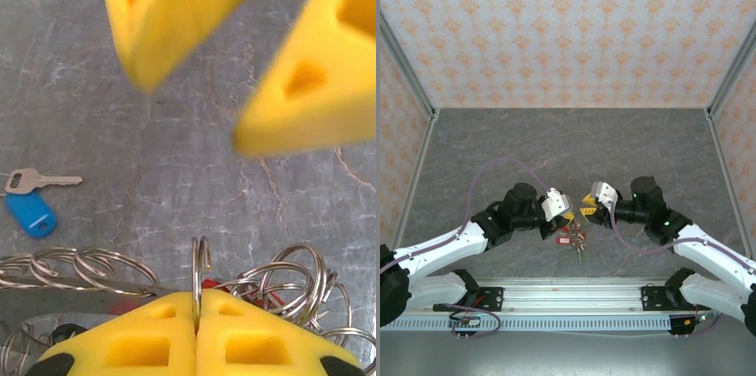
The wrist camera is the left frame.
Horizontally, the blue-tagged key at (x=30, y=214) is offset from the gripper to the left.
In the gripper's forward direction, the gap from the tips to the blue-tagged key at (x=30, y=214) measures 0.156 metres.
